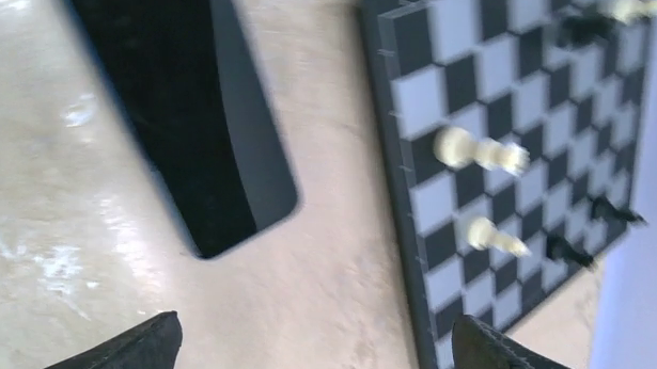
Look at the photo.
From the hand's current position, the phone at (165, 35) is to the left.
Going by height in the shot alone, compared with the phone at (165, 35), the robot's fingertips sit lower.
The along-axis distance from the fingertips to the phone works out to 5 inches.
